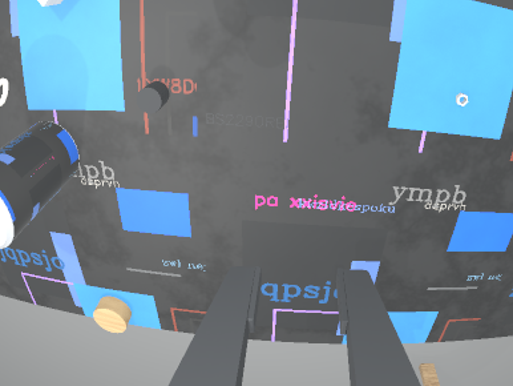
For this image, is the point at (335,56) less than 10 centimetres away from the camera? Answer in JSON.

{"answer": false}

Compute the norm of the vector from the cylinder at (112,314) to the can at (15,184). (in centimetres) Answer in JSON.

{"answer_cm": 23.2}

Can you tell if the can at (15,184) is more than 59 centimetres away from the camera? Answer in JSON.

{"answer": false}

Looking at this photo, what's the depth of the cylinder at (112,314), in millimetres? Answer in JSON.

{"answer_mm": 435}

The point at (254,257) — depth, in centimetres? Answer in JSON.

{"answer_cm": 39.3}

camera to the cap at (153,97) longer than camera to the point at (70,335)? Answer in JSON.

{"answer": false}

